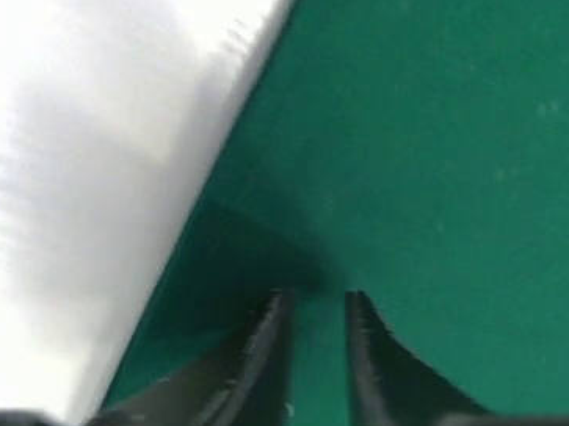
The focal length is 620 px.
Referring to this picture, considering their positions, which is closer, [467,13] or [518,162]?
[467,13]

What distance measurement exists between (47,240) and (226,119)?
0.146 ft

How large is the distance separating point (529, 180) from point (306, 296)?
6.7 cm

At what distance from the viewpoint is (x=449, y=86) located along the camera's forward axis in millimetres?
142

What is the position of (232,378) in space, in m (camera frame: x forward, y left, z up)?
(0.091, 0.007, -0.024)

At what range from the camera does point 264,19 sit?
0.125 m

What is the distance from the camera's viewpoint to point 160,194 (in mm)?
134

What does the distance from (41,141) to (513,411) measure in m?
0.166

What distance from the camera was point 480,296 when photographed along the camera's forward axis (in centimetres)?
17.3

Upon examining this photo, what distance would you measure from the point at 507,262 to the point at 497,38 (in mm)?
64

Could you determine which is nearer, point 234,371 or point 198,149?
point 234,371

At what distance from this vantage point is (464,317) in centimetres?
17.5

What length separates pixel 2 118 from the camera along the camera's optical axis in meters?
0.120

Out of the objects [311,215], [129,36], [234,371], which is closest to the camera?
[234,371]

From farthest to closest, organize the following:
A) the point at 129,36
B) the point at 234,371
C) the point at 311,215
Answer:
the point at 311,215, the point at 129,36, the point at 234,371

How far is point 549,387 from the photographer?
0.200 m

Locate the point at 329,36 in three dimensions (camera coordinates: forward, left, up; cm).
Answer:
(13.0, -1.0, 3.7)

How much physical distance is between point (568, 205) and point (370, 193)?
0.063m

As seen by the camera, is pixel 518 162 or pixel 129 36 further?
pixel 518 162

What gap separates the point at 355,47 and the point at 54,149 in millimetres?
65

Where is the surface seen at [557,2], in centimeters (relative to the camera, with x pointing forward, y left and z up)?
(14.1, -6.4, 5.0)

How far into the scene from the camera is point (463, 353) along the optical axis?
0.592 feet

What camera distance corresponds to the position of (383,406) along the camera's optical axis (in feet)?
0.253
